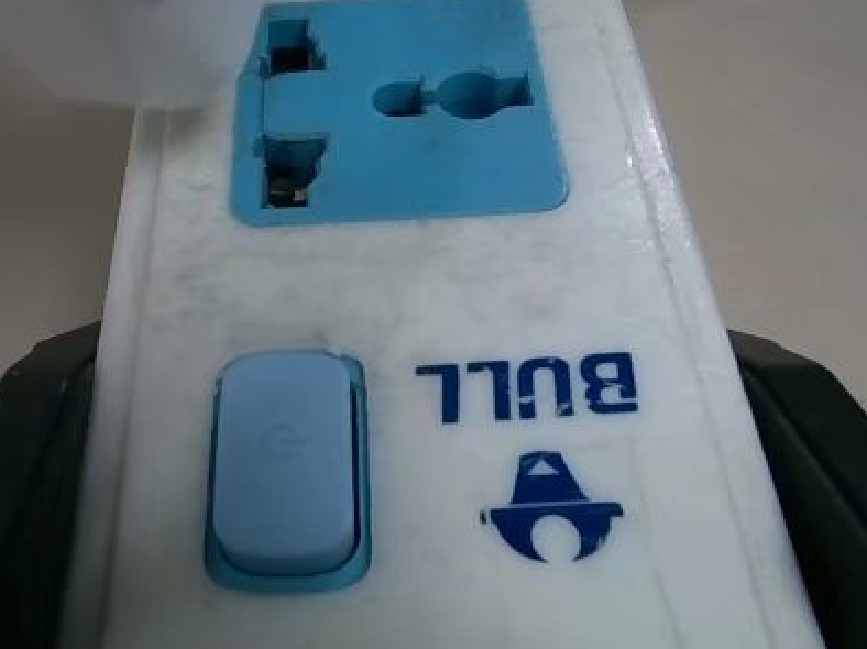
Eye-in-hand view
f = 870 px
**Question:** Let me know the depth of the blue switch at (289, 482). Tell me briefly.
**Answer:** Looks like 67 mm.

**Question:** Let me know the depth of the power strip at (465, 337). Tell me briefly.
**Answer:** Looks like 74 mm.

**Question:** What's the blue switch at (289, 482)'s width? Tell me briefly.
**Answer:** Around 12 mm, I'd say.

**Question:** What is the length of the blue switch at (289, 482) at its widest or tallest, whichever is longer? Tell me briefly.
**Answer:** It's 19 mm long.

